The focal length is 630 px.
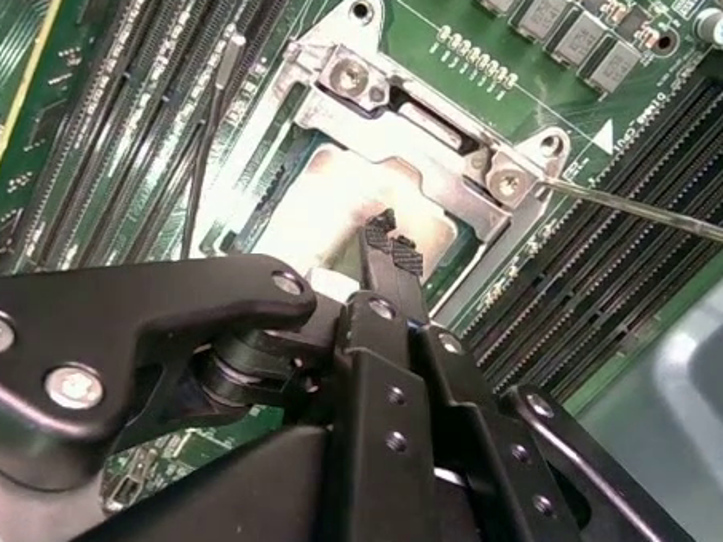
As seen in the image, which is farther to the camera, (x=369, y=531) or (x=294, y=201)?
(x=294, y=201)

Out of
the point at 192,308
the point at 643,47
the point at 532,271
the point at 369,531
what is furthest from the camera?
the point at 532,271

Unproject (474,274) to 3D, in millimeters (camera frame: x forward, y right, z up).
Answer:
(173, 30, -1)

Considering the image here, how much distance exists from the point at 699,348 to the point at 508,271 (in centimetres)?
5.8

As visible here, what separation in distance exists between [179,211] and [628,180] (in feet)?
0.375

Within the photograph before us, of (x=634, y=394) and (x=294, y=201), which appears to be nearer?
(x=294, y=201)

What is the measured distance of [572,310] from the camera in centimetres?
17.7

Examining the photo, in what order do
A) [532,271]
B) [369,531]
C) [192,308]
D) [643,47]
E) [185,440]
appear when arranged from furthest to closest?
[185,440]
[532,271]
[643,47]
[192,308]
[369,531]

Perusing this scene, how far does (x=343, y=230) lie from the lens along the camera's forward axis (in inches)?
6.35

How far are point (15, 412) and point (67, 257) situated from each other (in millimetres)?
118

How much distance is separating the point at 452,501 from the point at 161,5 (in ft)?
0.401

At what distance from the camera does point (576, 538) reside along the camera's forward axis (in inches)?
3.24

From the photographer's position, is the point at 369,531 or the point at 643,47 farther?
the point at 643,47

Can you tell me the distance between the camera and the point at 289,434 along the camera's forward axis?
0.279 feet

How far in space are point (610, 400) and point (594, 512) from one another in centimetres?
9.1

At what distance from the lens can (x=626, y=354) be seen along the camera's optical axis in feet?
0.607

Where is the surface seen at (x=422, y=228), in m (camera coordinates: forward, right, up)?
(0.162, 0.015, 0.011)

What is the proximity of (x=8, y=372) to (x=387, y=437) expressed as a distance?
0.047 metres

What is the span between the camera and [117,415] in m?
0.068

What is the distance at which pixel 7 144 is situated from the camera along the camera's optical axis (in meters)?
0.126

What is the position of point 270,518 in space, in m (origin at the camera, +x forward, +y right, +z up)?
(0.069, -0.010, -0.028)

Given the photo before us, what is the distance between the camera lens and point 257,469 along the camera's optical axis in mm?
76

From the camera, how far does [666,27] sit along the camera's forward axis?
14.8 cm
